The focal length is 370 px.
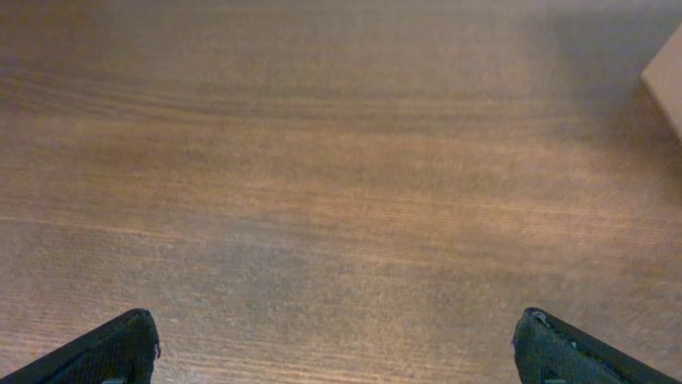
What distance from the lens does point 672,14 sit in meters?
0.311

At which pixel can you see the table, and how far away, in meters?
(316,195), 0.250 meters

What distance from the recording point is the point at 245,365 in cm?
19.8

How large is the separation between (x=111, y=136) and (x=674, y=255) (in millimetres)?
394

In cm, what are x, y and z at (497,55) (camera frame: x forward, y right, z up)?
(30.4, 12.9, 11.3)

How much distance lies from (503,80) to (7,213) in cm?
38.6

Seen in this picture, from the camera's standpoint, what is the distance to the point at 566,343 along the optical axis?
74 mm

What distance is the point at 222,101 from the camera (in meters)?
0.306

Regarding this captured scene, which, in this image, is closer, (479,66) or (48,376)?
(48,376)

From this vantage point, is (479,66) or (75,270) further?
(479,66)

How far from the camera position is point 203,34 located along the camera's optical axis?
35.6 cm

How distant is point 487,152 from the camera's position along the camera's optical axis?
25.6cm

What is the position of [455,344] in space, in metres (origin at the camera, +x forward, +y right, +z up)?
(0.194, 0.061, -0.081)

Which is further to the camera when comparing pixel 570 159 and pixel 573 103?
pixel 573 103

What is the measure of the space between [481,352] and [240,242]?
0.155m

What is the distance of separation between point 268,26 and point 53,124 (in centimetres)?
20.6

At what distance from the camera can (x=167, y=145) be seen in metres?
0.286

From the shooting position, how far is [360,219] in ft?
0.780
